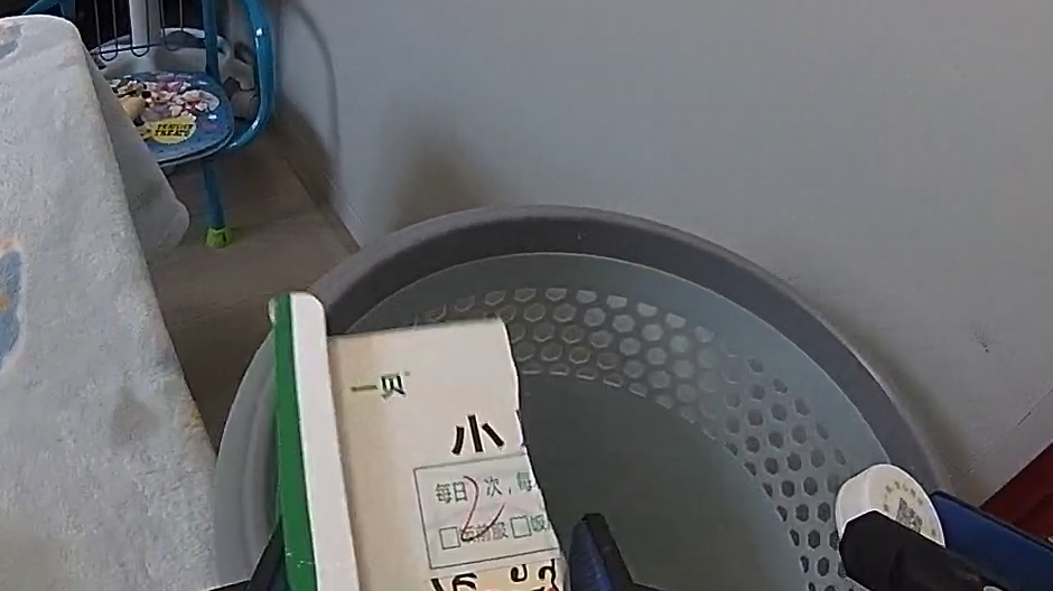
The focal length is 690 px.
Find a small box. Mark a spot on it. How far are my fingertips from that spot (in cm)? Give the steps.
Where the fingertips would meet: pixel (442, 559), depth ~ 13.1 cm
Small box: pixel (424, 562), depth ~ 10.7 cm
Ahead = object depth - fingertip depth = 10.7 - 13.1 = -2.4 cm
Right of the fingertips ~ -0.3 cm
Down from the fingertips ~ -0.6 cm
Total distance = sqrt(ahead**2 + right**2 + down**2) = sqrt((-2.4)**2 + (-0.3)**2 + (-0.6)**2) = 2.5 cm
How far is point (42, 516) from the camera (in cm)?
19.0
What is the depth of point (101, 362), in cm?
23.0
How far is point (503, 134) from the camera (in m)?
0.555
